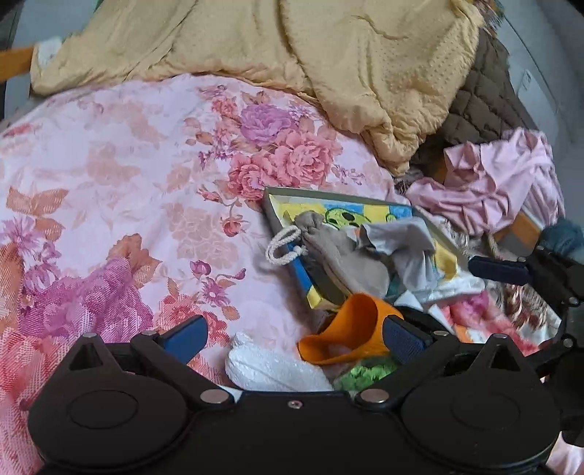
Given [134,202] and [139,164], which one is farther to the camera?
[139,164]

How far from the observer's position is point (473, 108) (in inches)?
23.77

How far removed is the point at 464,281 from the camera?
0.356 m

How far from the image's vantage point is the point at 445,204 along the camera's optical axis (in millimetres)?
568

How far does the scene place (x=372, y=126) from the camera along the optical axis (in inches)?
24.26

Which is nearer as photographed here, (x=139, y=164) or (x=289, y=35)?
(x=139, y=164)

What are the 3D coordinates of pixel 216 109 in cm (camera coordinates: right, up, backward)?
(-15.5, 28.0, -46.8)

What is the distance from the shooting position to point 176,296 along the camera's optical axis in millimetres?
227

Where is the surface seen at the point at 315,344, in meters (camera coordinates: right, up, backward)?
(0.019, -0.087, -0.246)

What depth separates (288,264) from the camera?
0.320m

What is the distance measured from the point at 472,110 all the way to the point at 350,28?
0.478 m

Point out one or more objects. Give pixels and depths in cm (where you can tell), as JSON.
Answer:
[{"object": "colourful picture tray", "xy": [365, 215]}, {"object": "orange cup", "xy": [347, 336], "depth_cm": 22.5}, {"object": "beige drawstring pouch", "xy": [343, 256]}, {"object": "grey cloth", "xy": [401, 245], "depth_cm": 31.5}, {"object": "brown quilt", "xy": [485, 98], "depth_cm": 58.3}, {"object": "green-filled bag", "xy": [365, 371], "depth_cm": 20.6}]

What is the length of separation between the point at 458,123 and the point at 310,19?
0.542 m

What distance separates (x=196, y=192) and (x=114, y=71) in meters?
0.383

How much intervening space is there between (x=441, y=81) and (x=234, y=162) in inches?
25.01

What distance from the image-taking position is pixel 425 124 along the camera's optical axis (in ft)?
2.098

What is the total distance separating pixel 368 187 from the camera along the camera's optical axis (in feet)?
2.000

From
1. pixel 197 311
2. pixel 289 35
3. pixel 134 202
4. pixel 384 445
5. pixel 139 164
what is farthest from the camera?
pixel 289 35
